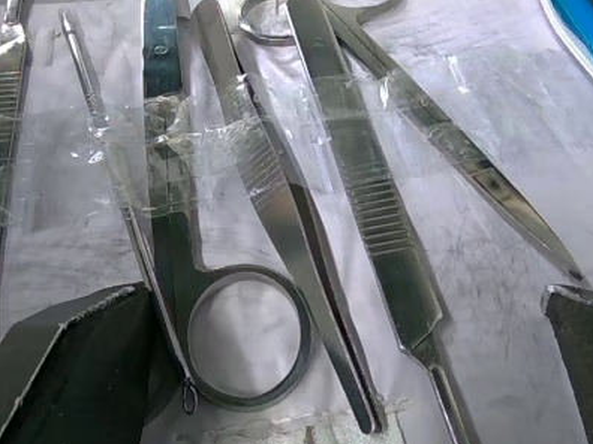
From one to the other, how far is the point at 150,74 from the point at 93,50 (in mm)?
20

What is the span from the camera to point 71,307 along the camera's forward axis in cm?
8.1

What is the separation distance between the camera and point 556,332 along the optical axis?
0.294ft

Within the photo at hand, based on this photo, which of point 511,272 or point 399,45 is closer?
point 511,272

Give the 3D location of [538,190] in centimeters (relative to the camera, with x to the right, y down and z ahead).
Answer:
(5.0, -0.6, 12.5)

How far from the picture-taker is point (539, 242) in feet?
0.374

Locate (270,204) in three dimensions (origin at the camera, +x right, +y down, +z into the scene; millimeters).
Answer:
(-5, -3, 120)

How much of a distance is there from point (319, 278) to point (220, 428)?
0.032m

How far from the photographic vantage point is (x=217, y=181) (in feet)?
0.409

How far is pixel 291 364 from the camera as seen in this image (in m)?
0.101

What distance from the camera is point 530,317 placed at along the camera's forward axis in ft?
0.346

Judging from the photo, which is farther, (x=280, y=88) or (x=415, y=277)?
(x=280, y=88)

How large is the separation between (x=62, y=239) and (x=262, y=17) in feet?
0.282

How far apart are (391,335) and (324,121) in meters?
0.054

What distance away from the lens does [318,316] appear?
0.105 metres

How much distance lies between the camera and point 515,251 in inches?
4.53

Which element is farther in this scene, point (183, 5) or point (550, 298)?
point (183, 5)
